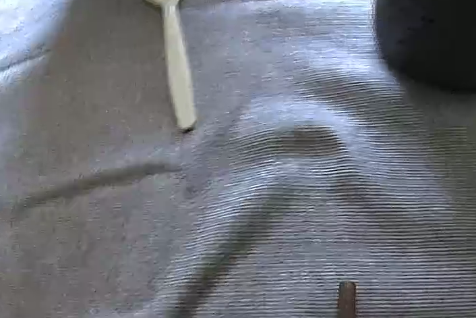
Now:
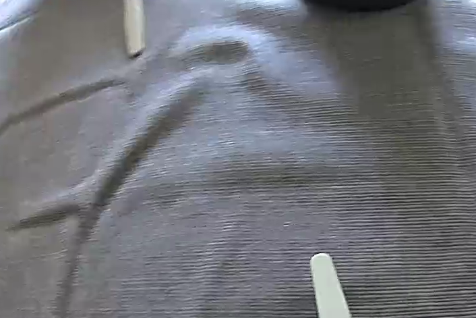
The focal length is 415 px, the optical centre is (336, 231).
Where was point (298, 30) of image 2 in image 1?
[393, 115]
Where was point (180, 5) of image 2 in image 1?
[237, 63]
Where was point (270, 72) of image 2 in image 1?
[368, 176]
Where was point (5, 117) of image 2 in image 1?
[26, 192]
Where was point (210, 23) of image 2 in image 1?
[280, 94]
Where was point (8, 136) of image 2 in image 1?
[32, 220]
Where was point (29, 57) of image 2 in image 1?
[49, 112]
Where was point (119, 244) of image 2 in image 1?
out of view
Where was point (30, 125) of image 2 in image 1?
[59, 212]
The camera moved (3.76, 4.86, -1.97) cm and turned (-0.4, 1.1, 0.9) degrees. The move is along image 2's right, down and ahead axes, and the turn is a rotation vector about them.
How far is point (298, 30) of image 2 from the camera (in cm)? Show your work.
Match in image 1: (393, 115)
Lens distortion: too large to triangulate
Estimated depth ≈ 18.3 cm
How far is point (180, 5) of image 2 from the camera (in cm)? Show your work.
Match in image 1: (237, 63)
Lens distortion: too large to triangulate
Estimated depth ≈ 19.7 cm
